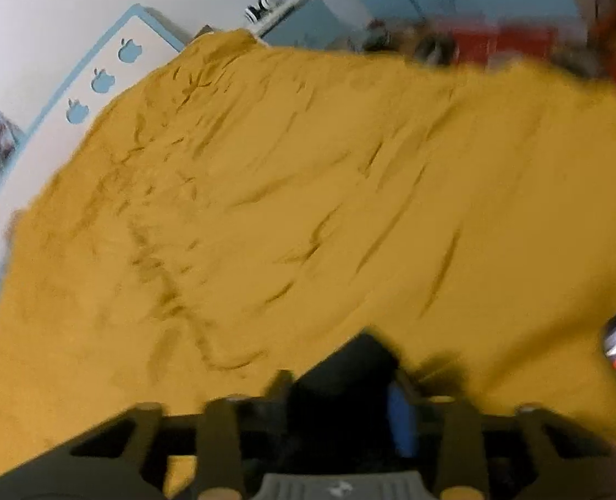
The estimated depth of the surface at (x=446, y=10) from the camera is 57 inches.
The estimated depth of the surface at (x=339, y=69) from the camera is 22 inches.
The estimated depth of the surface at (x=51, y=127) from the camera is 61 inches.
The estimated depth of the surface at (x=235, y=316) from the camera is 13 inches.
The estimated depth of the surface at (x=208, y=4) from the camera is 65 inches.
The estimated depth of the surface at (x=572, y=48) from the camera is 39 inches.
